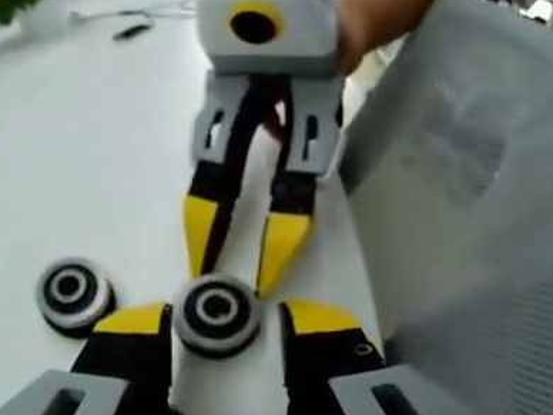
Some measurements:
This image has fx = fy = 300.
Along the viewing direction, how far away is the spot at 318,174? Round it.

About 6 inches

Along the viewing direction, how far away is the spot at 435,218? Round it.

About 8 inches

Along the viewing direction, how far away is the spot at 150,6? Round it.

About 31 inches

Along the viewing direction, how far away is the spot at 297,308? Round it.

About 4 inches

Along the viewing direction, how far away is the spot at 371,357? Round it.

About 3 inches

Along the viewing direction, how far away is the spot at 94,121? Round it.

About 10 inches

